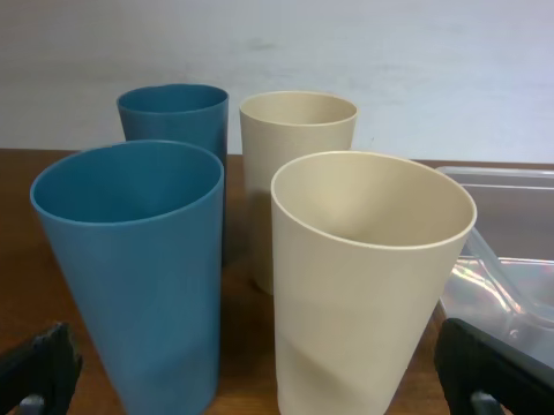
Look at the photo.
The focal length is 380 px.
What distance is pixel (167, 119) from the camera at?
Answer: 26.6 centimetres.
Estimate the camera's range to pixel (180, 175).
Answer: 22.3 centimetres.
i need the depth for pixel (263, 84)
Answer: 58.8 centimetres.
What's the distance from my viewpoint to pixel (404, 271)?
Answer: 13.8 centimetres.
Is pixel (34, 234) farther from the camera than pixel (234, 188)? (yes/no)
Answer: No.
